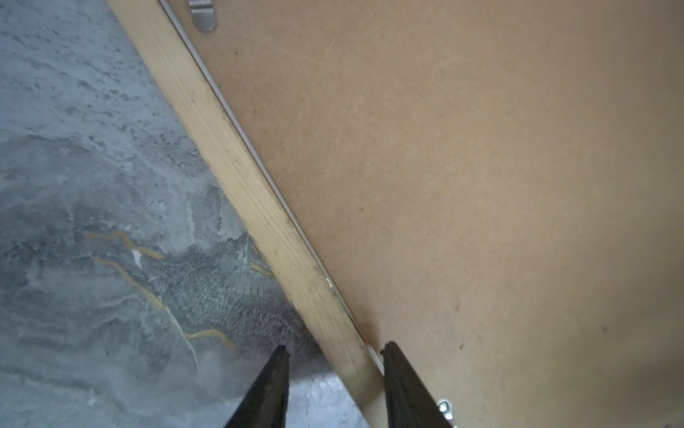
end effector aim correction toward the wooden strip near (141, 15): left 6.2 centimetres, then up 10.9 centimetres
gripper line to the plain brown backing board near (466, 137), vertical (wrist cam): up 7.0 centimetres
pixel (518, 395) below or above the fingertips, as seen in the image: below
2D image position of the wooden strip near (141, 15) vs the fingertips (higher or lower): higher
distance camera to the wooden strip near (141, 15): 7.9 centimetres
